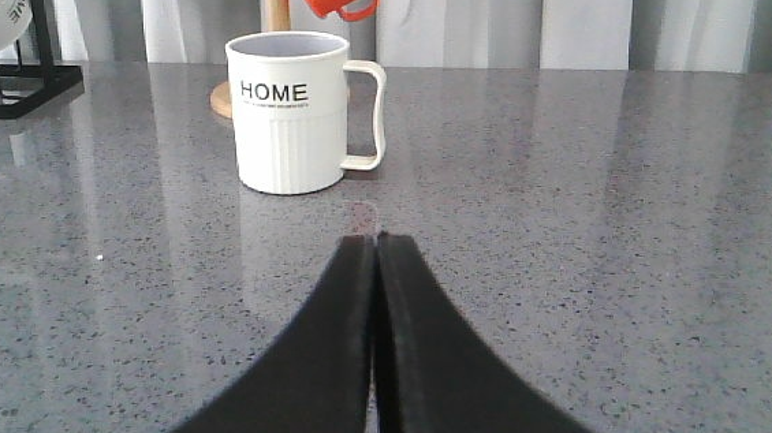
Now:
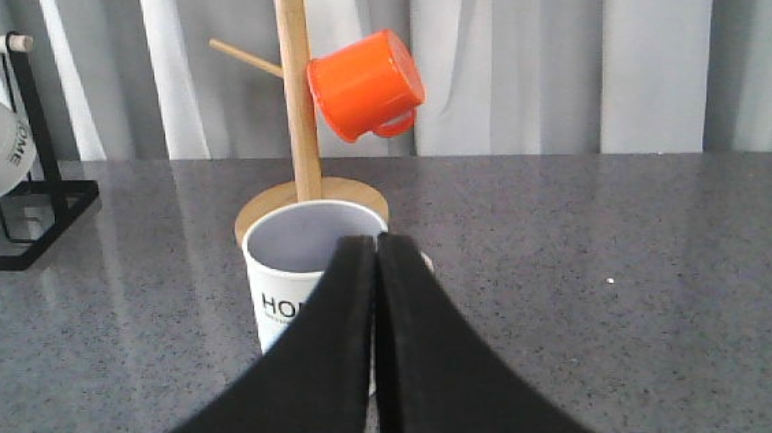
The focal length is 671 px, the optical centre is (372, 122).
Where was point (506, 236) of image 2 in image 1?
[451, 111]
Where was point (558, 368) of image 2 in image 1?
[486, 179]
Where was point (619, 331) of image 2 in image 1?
[540, 161]
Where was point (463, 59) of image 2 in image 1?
out of view
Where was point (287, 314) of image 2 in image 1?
[262, 98]
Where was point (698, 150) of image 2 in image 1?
[625, 68]
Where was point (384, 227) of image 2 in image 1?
[346, 45]
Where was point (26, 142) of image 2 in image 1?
[24, 4]
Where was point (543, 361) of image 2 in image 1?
[474, 175]
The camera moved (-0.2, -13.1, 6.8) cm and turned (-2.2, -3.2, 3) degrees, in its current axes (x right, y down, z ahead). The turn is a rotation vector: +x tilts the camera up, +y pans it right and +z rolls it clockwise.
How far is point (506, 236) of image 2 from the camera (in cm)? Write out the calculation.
In image 1: (451, 111)
Lens distortion: small
With the camera's turn undone = (451, 111) rotated by (2.2, 3.2, -3) degrees = (488, 80)
Parallax in y = 80 - 236 = -156 px
Pixels from centre = 80 - 122 = -42 px
Depth = (focal length × move down - pixels from centre × move ahead) / parallax = (671 × (-13.1) - (-42) × 6.8) / (-156) = (-8790.1 - (-285.6)) / (-156) = -8504.5 / (-156) = 54.5 cm
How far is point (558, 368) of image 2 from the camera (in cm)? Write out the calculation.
In image 1: (486, 179)
Lens distortion: small
With the camera's turn undone = (486, 179) rotated by (2.2, 3.2, -3) degrees = (527, 147)
Parallax in y = 147 - 368 = -221 px
Pixels from centre = 147 - 122 = 25 px
Depth = (focal length × move down - pixels from centre × move ahead) / parallax = (671 × (-13.1) - 25 × 6.8) / (-221) = (-8790.1 - 170) / (-221) = -8960.1 / (-221) = 40.5 cm
